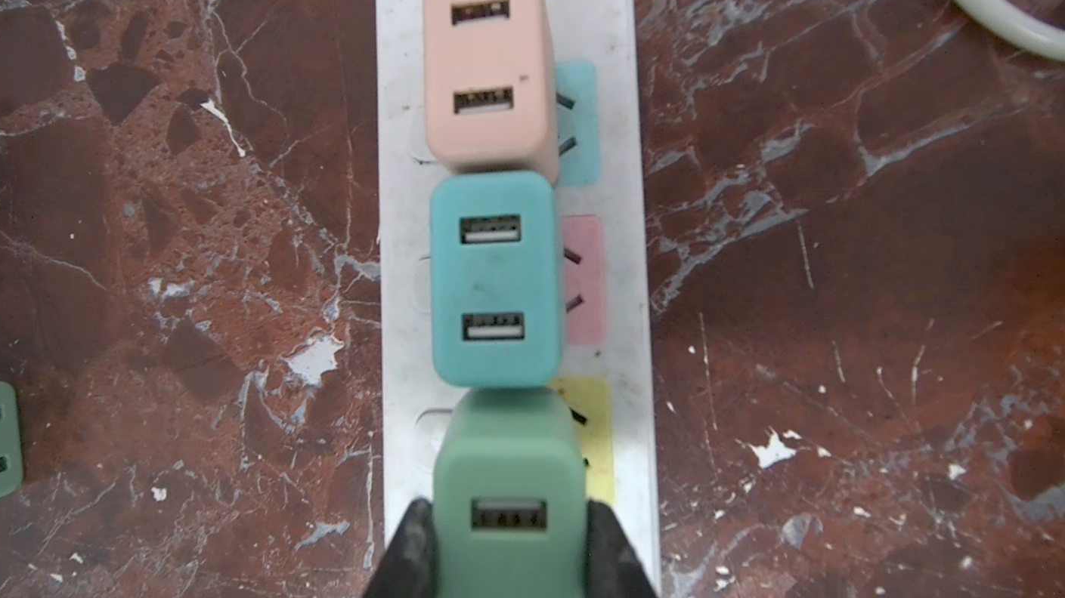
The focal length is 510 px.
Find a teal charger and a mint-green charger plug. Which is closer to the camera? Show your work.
Teal charger: at (496, 278), depth ~ 10.1 cm
Mint-green charger plug: at (506, 577), depth ~ 7.4 cm
Comparison: 7.4 < 10.1
Answer: mint-green charger plug
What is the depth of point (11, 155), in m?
0.21
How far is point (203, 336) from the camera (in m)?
0.19
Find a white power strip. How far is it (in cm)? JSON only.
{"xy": [402, 263], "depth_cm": 15.3}
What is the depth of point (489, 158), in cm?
10.5
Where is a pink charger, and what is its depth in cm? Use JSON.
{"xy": [487, 63], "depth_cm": 10.5}
